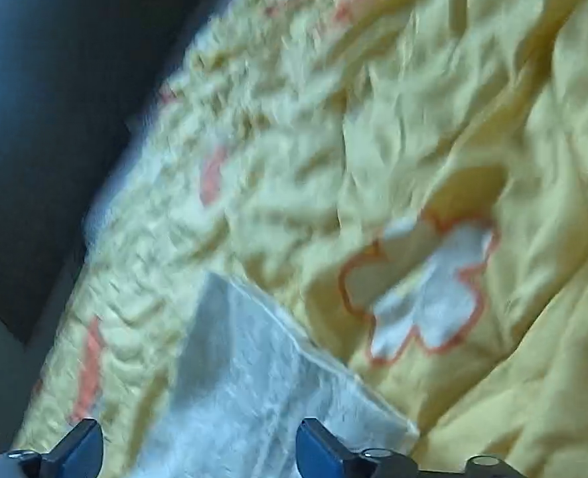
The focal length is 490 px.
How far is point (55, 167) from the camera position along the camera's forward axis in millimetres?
1312

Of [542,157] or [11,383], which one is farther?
[11,383]

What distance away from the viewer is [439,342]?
0.156 meters

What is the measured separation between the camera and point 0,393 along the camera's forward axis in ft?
4.399

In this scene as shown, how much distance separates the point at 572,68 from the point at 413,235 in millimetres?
89

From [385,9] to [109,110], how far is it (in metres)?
1.261

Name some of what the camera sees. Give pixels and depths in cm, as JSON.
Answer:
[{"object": "towel", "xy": [244, 454], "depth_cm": 20.3}, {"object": "bedspread", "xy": [503, 135], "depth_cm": 16.9}, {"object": "headboard", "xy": [44, 89], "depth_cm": 126.8}]

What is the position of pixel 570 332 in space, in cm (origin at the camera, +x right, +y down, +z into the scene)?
(7.0, 2.0, 10.8)

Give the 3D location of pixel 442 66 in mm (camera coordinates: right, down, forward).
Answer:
(69, -79, 210)

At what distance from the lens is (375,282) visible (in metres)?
0.192

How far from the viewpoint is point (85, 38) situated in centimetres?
129.6

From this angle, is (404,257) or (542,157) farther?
(404,257)

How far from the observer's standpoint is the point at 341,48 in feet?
0.964

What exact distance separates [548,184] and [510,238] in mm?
22

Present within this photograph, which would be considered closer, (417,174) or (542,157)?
(542,157)

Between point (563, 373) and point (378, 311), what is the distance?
0.288ft

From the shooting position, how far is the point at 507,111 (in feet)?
0.557

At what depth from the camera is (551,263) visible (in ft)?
0.437
